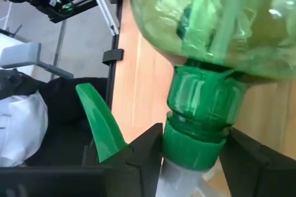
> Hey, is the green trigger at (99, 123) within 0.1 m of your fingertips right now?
Yes
